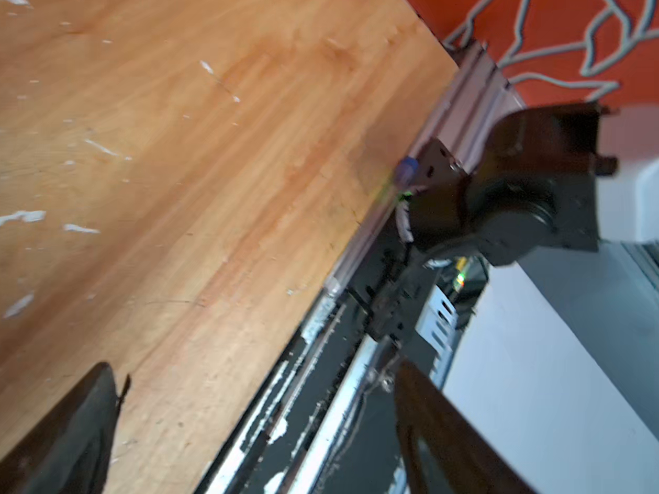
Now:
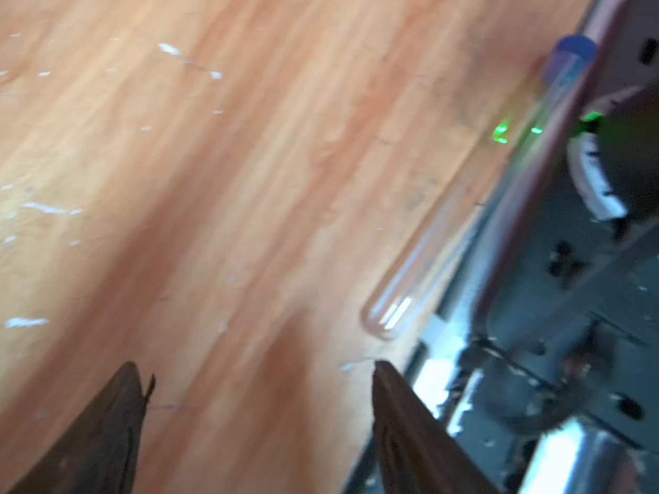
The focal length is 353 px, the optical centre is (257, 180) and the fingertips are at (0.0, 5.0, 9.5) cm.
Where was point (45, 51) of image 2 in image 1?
[109, 22]
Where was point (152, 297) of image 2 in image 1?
[181, 231]
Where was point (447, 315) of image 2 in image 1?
[337, 276]
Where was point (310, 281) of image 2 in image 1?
[276, 242]
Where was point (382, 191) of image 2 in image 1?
[318, 202]
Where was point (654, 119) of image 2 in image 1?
[429, 203]
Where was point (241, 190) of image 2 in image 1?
[244, 179]
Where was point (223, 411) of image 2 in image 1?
[220, 308]
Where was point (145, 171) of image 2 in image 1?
[183, 146]
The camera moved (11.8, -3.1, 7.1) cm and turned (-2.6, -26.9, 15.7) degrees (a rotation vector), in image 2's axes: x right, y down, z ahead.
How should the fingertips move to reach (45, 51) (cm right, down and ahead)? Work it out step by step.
Match in image 1: (109, 22)
Lens distortion: small
With the camera's turn undone = (109, 22) rotated by (2.6, 26.9, -15.7) degrees = (244, 40)
Parallax in x = 244 − 45 = 199 px
Pixels from centre = 244 − 257 = -13 px
Depth = (focal length × move right − pixels from centre × move ahead) / parallax = (353 × 11.8 − (-13) × 7.1) / 199 = (4165.4 − (-92.3)) / 199 = 4257.7 / 199 = 21.4 cm
Right of the camera ≈ -12.9 cm
Down from the camera ≈ -7.4 cm
From the fingertips = (right, down, depth) − fingertips = (-12.9, -7.4, 21.4) − (0.0, 5.0, 9.5) = (-12.9, -12.4, 11.9) cm
Would closing now pinch that exact spot? no
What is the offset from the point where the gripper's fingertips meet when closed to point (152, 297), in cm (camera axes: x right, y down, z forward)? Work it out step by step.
Match in image 1: (181, 231)
Lens distortion: small
With the camera's turn undone = (181, 231) rotated by (2.6, 26.9, -15.7) degrees = (363, 211)
Parallax in x = 363 − 152 = 211 px
Pixels from centre = 363 − 257 = 106 px
Depth = (focal length × move right − pixels from centre × move ahead) / parallax = (353 × 11.8 − 106 × 7.1) / 211 = (4165.4 − 752.6) / 211 = 3412.8 / 211 = 16.2 cm
Right of the camera ≈ -4.9 cm
Down from the camera ≈ 5.1 cm
From the fingertips = (right, down, depth) − fingertips = (-4.9, 5.1, 16.2) − (0.0, 5.0, 9.5) = (-4.9, 0.1, 6.7) cm
Would closing now pinch that exact spot? no
